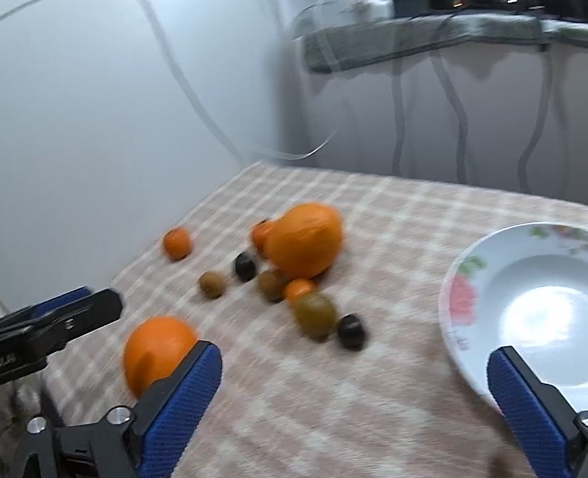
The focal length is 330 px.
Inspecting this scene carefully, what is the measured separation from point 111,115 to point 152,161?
9.4 centimetres

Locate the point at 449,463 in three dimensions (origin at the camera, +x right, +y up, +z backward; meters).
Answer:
(0.080, -0.124, -0.136)

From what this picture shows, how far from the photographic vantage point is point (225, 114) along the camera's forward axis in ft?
1.707

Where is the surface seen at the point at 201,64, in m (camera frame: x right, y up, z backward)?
(-0.155, 0.272, -0.460)

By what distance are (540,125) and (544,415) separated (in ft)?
1.629

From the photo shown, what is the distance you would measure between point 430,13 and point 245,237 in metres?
0.477

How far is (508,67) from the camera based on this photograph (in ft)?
1.190

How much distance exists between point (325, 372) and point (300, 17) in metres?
0.644

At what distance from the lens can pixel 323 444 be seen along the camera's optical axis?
0.172m

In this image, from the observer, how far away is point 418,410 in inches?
6.72

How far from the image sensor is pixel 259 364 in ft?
0.775

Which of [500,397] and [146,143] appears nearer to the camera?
[500,397]

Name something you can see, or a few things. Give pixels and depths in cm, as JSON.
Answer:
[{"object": "flowered white plate", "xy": [560, 323], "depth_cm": 17.2}]

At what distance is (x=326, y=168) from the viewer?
0.709 m

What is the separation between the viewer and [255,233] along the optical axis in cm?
33.8

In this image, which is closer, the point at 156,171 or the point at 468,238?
the point at 468,238

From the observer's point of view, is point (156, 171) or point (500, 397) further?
point (156, 171)

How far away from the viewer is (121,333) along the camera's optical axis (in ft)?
1.016
